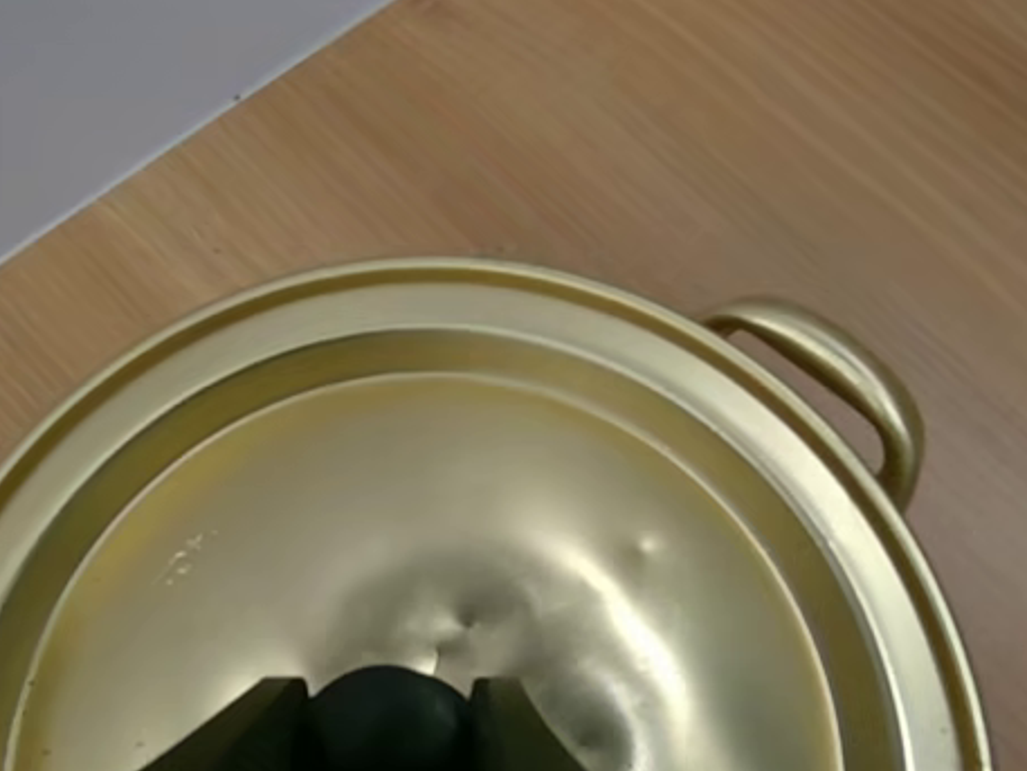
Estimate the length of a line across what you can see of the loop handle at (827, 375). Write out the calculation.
Real size ~ 4.0 cm
Edge pixels: (748, 302), (920, 463)
Size in the image = sqrt((920 - 748)**2 + (463 - 302)**2) = 236 px
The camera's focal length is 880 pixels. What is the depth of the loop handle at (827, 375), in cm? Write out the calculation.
Depth = focal length * real size / size in the image = 880 * 4.0 / 236 = 14.9 cm
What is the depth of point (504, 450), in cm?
14.8
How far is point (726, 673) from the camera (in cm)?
14.0
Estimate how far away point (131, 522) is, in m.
0.148
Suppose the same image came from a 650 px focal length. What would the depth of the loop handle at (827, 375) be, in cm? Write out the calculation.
Depth = focal length * real size / size in the image = 650 * 4.0 / 236 = 11.0 cm
